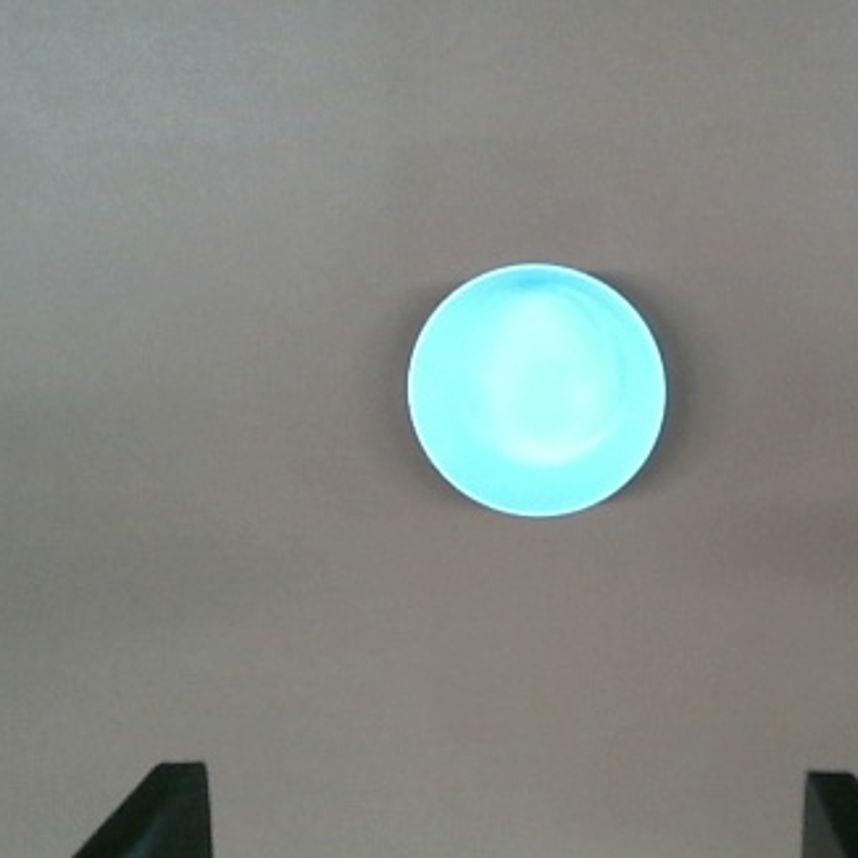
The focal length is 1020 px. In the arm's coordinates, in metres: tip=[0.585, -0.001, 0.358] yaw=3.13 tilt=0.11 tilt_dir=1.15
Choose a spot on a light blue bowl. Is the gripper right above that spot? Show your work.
Light blue bowl: at (538, 369)
Spot straight below the gripper: (584, 388)
Offset right in the image ≈ -0.023 m
Offset up in the image ≈ 0.009 m
Image right, in the arm's axes = (cos(yaw), sin(yaw)) = (cos(3.13), sin(3.13)) = (-1.000, 0.012)
Image up, in the arm's axes = (-sin(yaw), cos(yaw)) = (-0.012, -1.000)
Move = offset right · image right + offset up · image up = -0.023 · (-1.000, 0.012) + 0.009 · (-0.012, -1.000) = (0.023, -0.009) m
Goal = tip + move = (0.585, -0.001) + (0.023, -0.009) = (0.608, -0.010) m
Distance to move = √(0.023² + (-0.009)²) = 0.025 m
Lined up (within 0.02 m)? 0.025 ≥ 0.02, so no
